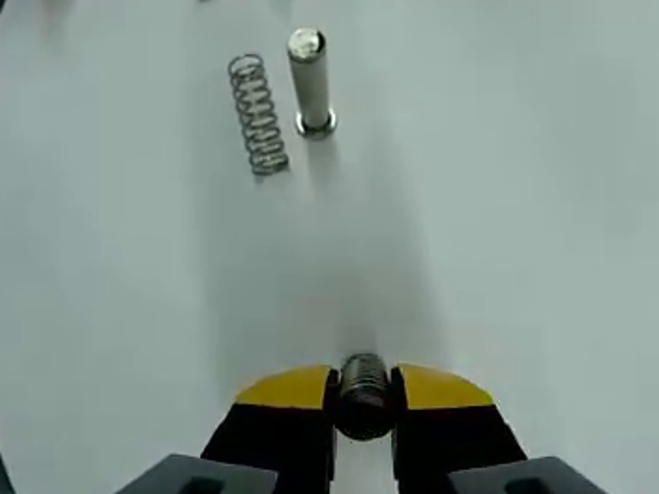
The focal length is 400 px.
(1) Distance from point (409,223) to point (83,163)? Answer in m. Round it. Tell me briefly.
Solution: ~0.15 m
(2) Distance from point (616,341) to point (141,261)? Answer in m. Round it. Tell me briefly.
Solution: ~0.21 m
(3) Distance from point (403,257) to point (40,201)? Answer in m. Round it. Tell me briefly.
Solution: ~0.17 m
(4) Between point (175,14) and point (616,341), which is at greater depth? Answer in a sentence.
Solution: Point (175,14), it's more distant.
